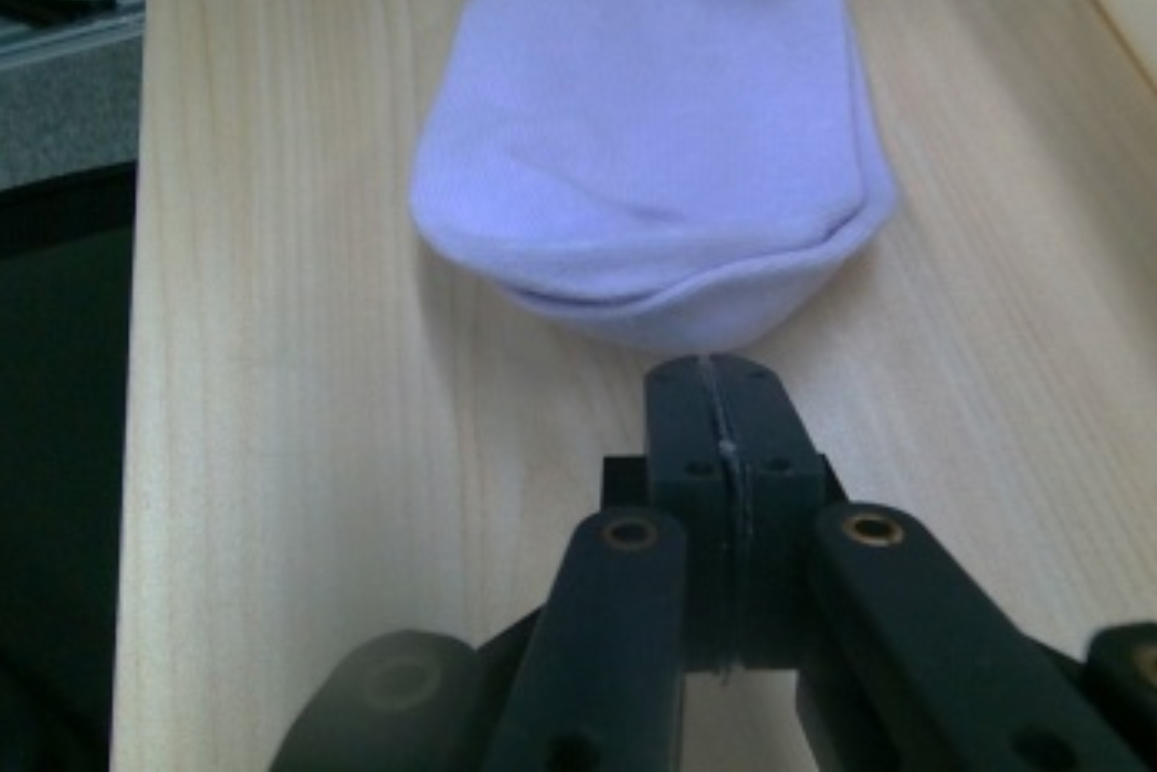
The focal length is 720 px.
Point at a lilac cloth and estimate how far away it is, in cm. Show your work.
Position in the image: (654, 180)
Opposite edges: (419, 164), (883, 164)
Size in pixels = 883 - 419 = 464 px
True size ≈ 8.5 cm
Distance from the camera = focal length * true size / size in pixels = 720 * 8.5 / 464 = 13.2 cm
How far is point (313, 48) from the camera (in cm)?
16.6
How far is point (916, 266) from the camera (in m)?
0.13
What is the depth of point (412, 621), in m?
0.11
